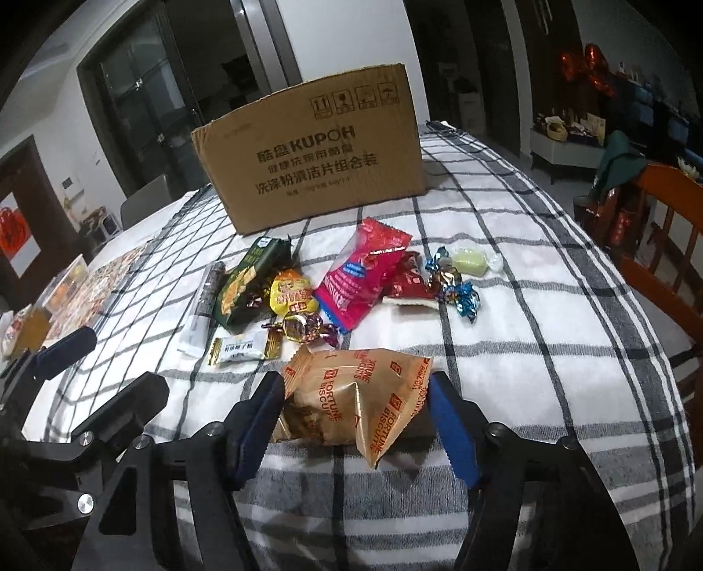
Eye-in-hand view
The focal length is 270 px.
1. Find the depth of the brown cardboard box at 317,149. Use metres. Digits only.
0.238
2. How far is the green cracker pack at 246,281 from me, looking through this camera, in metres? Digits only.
0.196
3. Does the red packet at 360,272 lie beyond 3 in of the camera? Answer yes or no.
Yes.
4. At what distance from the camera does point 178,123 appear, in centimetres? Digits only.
117.7
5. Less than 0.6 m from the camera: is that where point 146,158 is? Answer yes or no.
No.
